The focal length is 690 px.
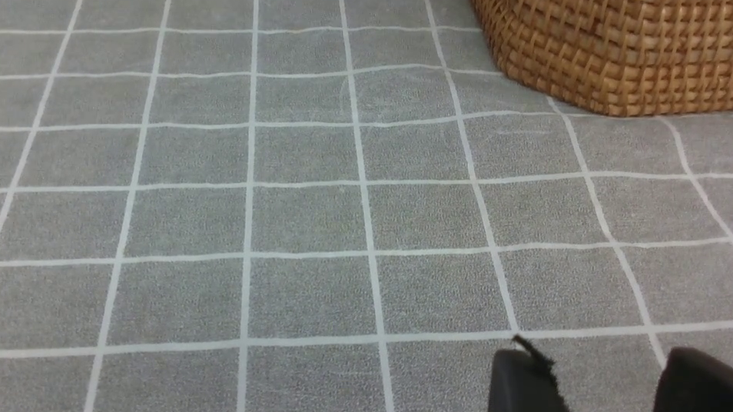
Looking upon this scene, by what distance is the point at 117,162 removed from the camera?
0.291 meters

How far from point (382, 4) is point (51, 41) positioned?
17.6 cm

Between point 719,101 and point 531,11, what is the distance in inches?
3.85

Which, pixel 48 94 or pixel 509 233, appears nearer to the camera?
pixel 509 233

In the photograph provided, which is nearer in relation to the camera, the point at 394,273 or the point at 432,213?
the point at 394,273

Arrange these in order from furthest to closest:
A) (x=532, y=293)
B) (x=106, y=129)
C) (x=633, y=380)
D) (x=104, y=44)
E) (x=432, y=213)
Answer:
1. (x=104, y=44)
2. (x=106, y=129)
3. (x=432, y=213)
4. (x=532, y=293)
5. (x=633, y=380)

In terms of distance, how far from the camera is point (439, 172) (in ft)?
0.981

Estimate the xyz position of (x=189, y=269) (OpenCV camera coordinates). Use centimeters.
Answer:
(-6.6, 2.4, 25.4)

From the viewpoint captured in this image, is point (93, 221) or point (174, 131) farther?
point (174, 131)

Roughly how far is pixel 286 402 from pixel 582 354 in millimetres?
102

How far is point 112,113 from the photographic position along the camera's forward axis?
0.312 metres

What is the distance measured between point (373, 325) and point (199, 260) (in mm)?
70

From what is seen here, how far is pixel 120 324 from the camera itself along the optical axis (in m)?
0.236

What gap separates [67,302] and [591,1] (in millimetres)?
243

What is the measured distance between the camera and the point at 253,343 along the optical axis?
9.22 inches

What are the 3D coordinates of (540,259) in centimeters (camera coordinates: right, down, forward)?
(6.6, 2.1, 26.9)

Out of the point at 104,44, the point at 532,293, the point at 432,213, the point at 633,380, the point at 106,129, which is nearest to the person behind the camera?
the point at 633,380

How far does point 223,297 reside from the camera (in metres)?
0.246

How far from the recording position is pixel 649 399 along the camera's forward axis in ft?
0.758

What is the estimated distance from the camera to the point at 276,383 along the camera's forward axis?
0.736ft

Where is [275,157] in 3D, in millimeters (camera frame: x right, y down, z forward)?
(-39, -21, 299)

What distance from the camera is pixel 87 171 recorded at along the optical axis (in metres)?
0.286
